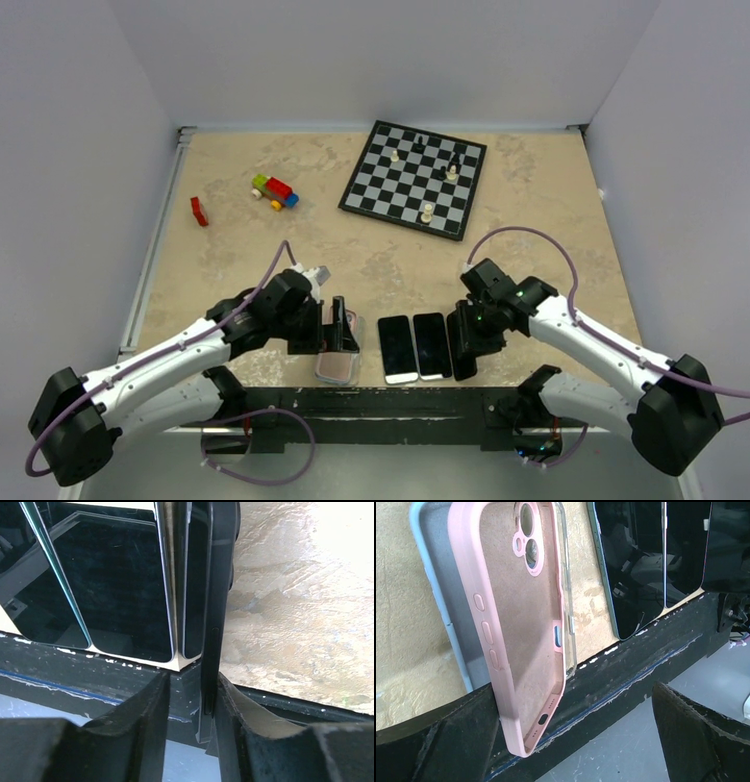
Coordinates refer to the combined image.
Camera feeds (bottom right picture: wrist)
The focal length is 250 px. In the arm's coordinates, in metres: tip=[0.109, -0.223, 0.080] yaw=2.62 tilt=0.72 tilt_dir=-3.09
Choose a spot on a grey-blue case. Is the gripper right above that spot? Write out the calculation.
Grey-blue case: pixel (435, 577)
Spot straight below the gripper: (547, 659)
Gap right in the image ≈ -0.052 m
Gap up in the image ≈ 0.058 m
Image right, in the arm's axes = (cos(yaw), sin(yaw)) = (cos(2.62), sin(2.62)) = (-0.867, 0.498)
Image up, in the arm's axes = (-sin(yaw), cos(yaw)) = (-0.498, -0.867)
Move = gap right × image right + gap up × image up = -0.052 × (-0.867, 0.498) + 0.058 × (-0.498, -0.867) = (0.016, -0.076) m
Target = tip + move = (0.109, -0.223) + (0.016, -0.076) = (0.125, -0.299) m
Distance to move = √(0.016² + (-0.076)²) = 0.078 m
Lined up (within 0.02 m)? 0.078 ≥ 0.02, so no
